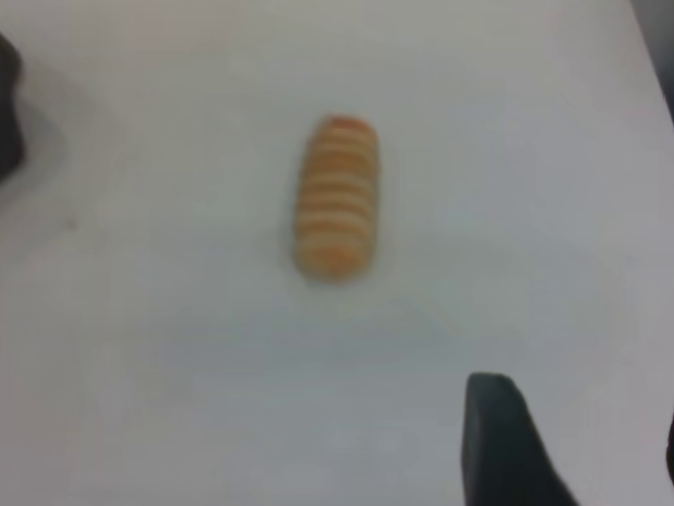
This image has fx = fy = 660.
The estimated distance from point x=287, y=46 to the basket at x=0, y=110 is 0.265 m.
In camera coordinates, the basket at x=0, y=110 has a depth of 0.509 m.
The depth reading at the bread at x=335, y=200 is 0.500 m.
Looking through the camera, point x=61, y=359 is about 0.473 m away.
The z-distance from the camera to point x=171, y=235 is 0.530 m.
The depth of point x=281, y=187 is 0.556 m.
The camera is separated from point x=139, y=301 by 0.499 m.
